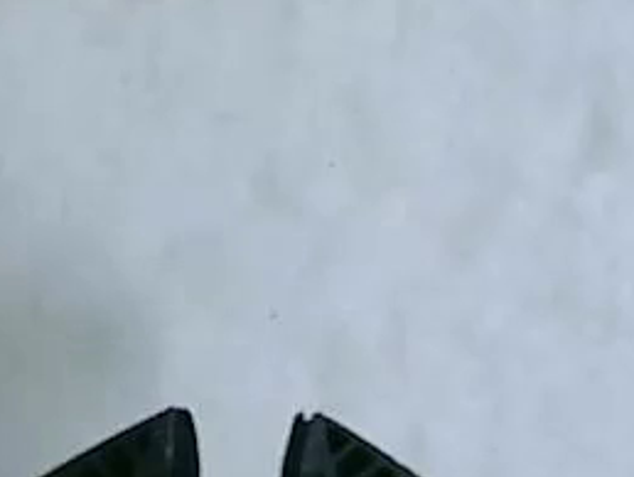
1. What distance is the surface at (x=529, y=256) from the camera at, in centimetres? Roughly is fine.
24 centimetres.
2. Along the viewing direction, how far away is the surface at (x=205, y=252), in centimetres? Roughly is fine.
21 centimetres.
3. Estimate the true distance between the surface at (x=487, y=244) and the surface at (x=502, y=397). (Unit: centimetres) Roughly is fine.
3 centimetres.
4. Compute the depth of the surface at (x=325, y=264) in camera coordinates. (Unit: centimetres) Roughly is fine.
22 centimetres.
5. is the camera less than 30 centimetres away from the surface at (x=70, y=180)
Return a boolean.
True
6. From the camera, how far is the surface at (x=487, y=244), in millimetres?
237 millimetres.
